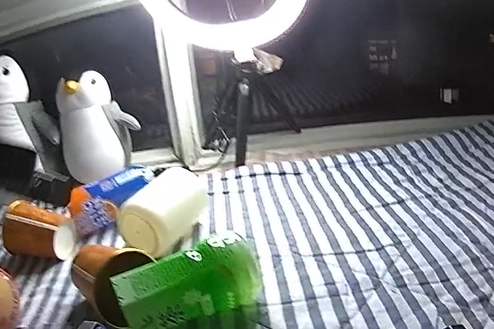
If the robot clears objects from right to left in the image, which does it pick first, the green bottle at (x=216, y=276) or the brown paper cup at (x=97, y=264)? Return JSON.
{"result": "the green bottle"}
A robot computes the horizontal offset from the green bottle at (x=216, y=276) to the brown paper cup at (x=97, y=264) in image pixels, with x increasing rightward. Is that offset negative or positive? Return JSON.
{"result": "negative"}
